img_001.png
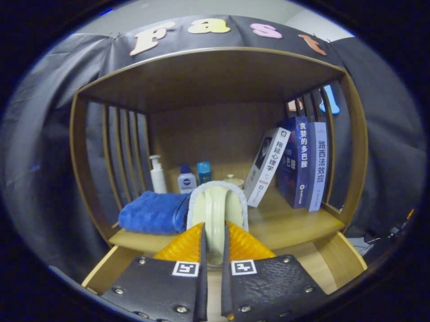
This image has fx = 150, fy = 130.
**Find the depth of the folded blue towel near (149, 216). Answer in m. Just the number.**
0.271

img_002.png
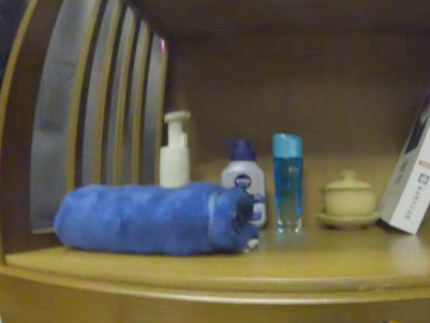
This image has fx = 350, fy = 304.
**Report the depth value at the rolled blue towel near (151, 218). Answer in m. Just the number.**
0.271

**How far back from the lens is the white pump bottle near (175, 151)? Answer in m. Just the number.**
0.504

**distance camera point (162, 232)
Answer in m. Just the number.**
0.268

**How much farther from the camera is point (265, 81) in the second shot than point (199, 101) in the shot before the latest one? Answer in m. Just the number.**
0.118

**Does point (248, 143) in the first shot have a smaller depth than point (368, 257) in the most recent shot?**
Nope

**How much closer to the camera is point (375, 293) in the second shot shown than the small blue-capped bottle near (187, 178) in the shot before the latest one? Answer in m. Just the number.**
0.311

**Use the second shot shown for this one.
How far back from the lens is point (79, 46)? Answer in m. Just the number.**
0.700

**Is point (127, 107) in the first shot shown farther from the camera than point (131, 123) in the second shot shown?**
Nope

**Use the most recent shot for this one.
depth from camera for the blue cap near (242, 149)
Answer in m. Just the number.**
0.499

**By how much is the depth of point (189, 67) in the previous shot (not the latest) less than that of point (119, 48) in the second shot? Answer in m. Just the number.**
0.248

